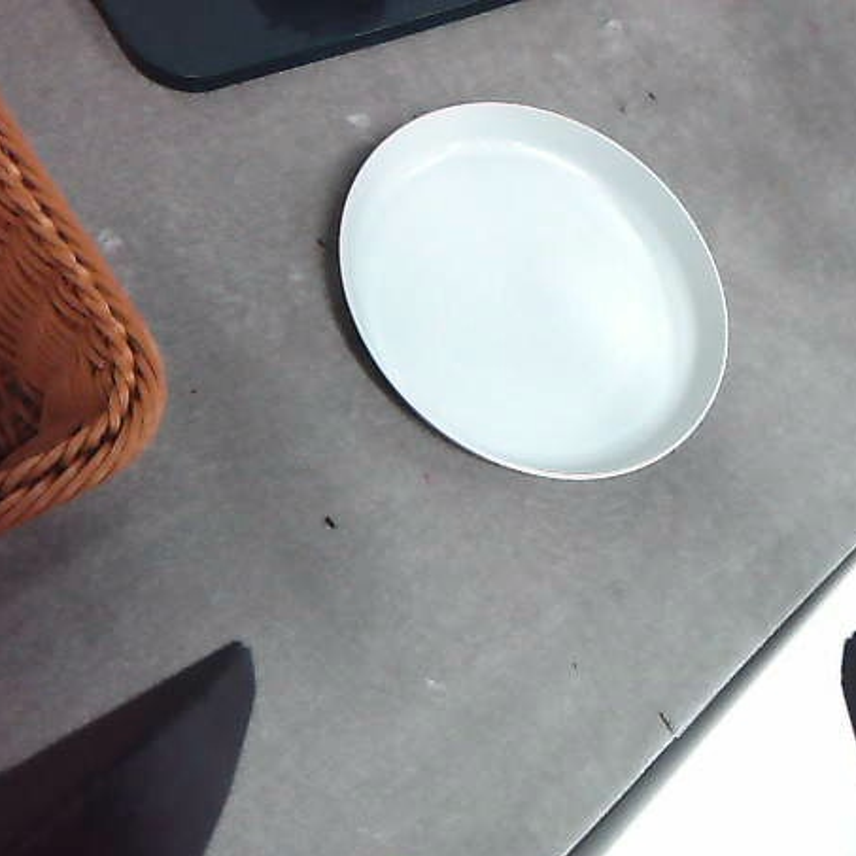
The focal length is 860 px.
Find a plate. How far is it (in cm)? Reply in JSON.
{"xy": [531, 284], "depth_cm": 40.0}
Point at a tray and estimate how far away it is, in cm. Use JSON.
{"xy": [218, 38], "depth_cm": 37.3}
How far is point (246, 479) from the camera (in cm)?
32.2
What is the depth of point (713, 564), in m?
0.392
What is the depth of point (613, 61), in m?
0.474
